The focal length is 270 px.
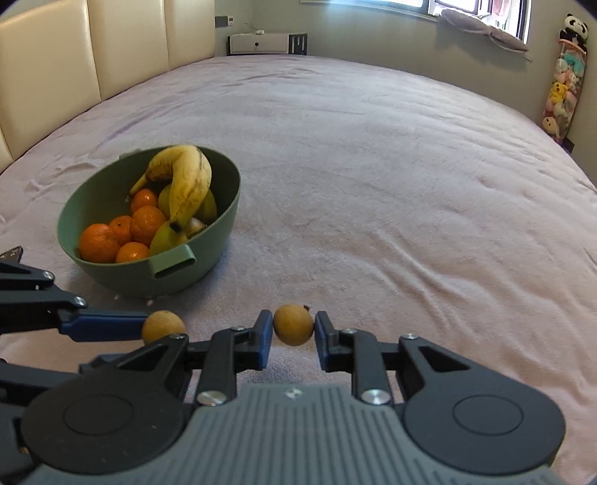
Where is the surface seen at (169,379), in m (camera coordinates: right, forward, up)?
(-0.035, 0.067, -0.035)

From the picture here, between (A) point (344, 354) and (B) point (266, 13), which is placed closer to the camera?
(A) point (344, 354)

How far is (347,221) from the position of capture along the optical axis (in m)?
0.317

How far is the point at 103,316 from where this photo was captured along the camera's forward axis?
0.118 metres

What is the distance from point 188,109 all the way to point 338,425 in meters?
0.757

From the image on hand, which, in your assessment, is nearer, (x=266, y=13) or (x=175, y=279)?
(x=175, y=279)

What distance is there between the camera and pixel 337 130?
1.669 feet

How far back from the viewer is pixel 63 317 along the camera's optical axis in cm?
9.9

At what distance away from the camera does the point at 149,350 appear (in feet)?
0.261

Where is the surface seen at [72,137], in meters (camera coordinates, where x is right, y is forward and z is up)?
(-0.660, 0.583, 0.343)

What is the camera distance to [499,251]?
28.4 cm

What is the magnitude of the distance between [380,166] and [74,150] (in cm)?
70.0

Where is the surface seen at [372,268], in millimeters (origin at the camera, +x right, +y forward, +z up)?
(78, 271, -15)

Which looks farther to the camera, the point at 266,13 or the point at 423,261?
the point at 266,13

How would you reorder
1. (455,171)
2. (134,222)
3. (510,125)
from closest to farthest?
1. (134,222)
2. (455,171)
3. (510,125)

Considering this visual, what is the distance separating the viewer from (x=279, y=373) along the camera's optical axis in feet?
0.654

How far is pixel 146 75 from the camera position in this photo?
3.284 feet

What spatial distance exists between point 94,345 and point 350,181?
1.202 feet

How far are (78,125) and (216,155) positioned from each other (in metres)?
0.794

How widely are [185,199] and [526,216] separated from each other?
0.484m

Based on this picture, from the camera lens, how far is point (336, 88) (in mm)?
755

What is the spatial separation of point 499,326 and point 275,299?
0.223 m

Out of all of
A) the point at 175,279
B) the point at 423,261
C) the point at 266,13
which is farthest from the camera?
the point at 266,13
